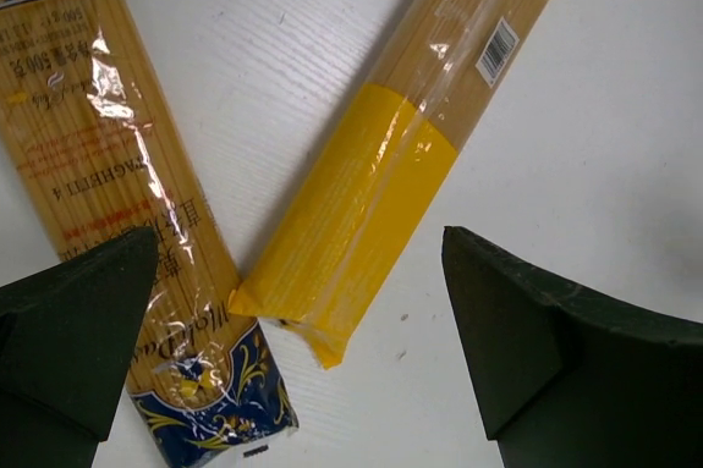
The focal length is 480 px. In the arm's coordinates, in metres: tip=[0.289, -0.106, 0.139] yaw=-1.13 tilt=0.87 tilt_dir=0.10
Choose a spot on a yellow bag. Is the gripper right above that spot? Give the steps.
Yellow bag: at (397, 154)
Where the gripper would land: (220, 195)
Gap right in the image ~ 0.097 m
Gap up in the image ~ 0.021 m
Image right, in the arm's axes = (cos(yaw), sin(yaw)) = (cos(-1.13), sin(-1.13)) = (0.427, -0.904)
Image up, in the arm's axes = (-sin(yaw), cos(yaw)) = (0.904, 0.427)
Move = gap right * image right + gap up * image up = 0.097 * (0.427, -0.904) + 0.021 * (0.904, 0.427) = (0.060, -0.079) m
New position = tip + move = (0.289, -0.106) + (0.060, -0.079) = (0.349, -0.185) m
Length of the move = sqrt(0.060**2 + (-0.079)**2) = 0.099 m
Lined up (within 0.02 m)? 0.099 >= 0.02, so no
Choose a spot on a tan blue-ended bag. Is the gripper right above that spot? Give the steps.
Tan blue-ended bag: at (105, 179)
Where the gripper would land: (220, 195)
Gap right in the image ~ -0.058 m
Gap up in the image ~ 0.013 m
Image right, in the arm's axes = (cos(yaw), sin(yaw)) = (cos(-1.13), sin(-1.13)) = (0.427, -0.904)
Image up, in the arm's axes = (-sin(yaw), cos(yaw)) = (0.904, 0.427)
Move = gap right * image right + gap up * image up = -0.058 * (0.427, -0.904) + 0.013 * (0.904, 0.427) = (-0.013, 0.058) m
New position = tip + move = (0.289, -0.106) + (-0.013, 0.058) = (0.276, -0.048) m
Length of the move = sqrt((-0.013)**2 + 0.058**2) = 0.059 m
Lined up (within 0.02 m)? 0.059 >= 0.02, so no
